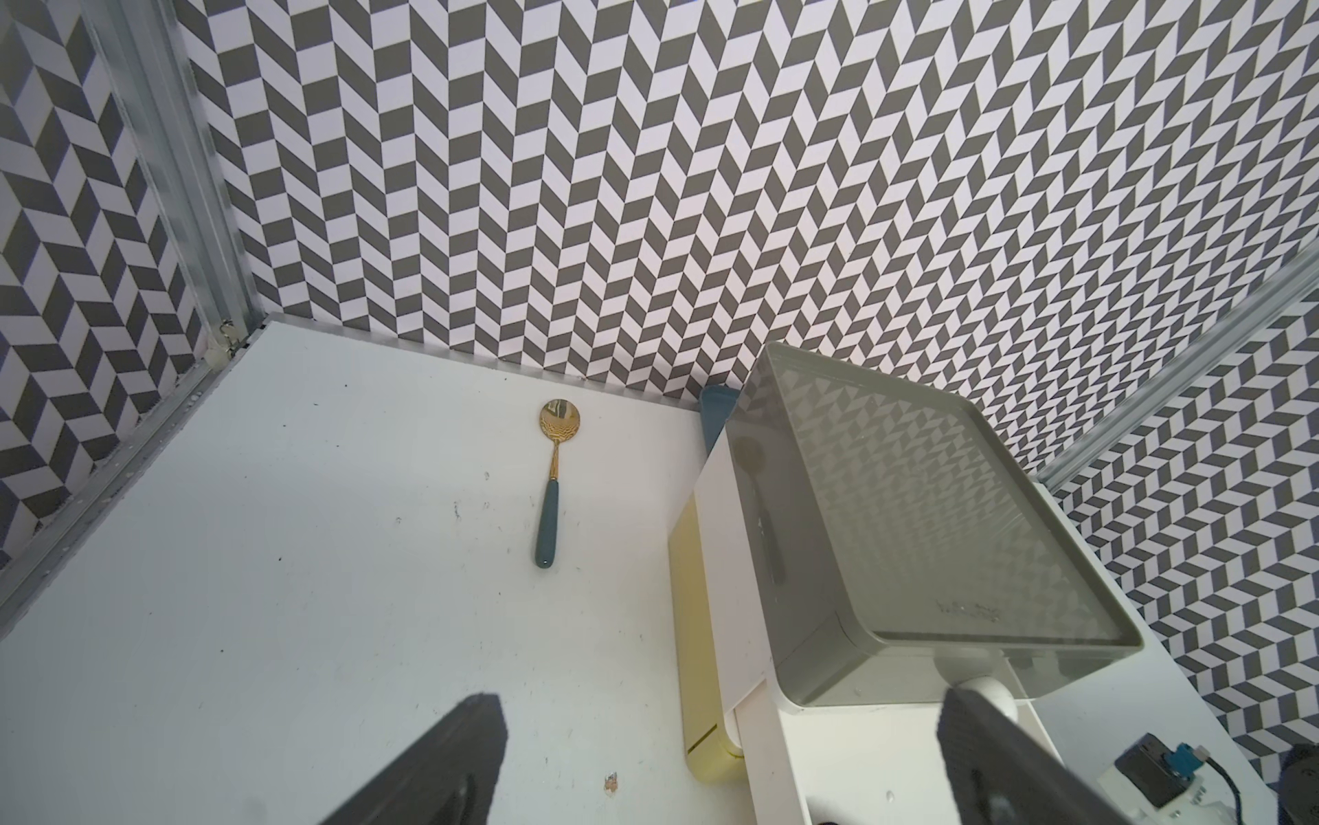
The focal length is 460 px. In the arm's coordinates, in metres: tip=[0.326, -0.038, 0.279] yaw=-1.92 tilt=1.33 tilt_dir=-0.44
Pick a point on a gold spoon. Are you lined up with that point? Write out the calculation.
Gold spoon: pixel (560, 419)
Where the gripper would land, going straight down: below the picture
Offset right in the picture ≈ -0.063 m
Offset up in the picture ≈ 0.339 m
Picture right, in the arm's axes = (cos(yaw), sin(yaw)) = (cos(-1.92), sin(-1.92)) = (-0.342, -0.940)
Picture up, in the arm's axes = (-sin(yaw), cos(yaw)) = (0.940, -0.342)
Move = offset right × picture right + offset up × picture up = -0.063 × (-0.342, -0.940) + 0.339 × (0.940, -0.342) = (0.340, -0.057) m
Target = tip + move = (0.326, -0.038) + (0.340, -0.057) = (0.666, -0.095) m
Distance to move = √(0.340² + (-0.057)²) = 0.345 m
Lined up (within 0.02 m)? 0.345 ≥ 0.02, so no
